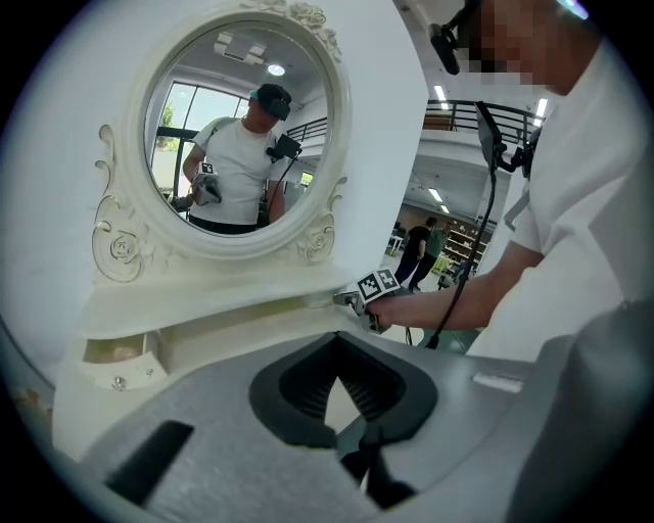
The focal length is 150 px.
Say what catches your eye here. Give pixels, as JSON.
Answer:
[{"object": "oval mirror", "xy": [240, 134]}]

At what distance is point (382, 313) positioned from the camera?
0.343 meters

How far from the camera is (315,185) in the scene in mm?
425

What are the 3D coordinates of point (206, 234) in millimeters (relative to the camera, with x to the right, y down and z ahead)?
(-289, -58, 302)

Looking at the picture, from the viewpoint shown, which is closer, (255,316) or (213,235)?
(213,235)

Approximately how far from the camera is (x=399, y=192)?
2.857 ft

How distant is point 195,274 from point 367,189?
0.678 metres

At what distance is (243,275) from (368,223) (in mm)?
596

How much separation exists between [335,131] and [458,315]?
1.819 ft

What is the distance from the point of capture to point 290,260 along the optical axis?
491 mm

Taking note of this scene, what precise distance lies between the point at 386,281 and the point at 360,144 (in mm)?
499

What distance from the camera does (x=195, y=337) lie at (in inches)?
10.35

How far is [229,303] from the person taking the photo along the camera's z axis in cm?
29.2

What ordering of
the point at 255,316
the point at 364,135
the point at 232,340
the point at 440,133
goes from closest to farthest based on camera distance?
the point at 232,340 → the point at 255,316 → the point at 364,135 → the point at 440,133

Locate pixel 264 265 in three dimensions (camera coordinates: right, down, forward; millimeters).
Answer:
(-193, 17, 427)

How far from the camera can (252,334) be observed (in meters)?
0.337

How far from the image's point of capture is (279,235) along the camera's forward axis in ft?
1.336

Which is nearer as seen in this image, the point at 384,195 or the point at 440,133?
the point at 384,195
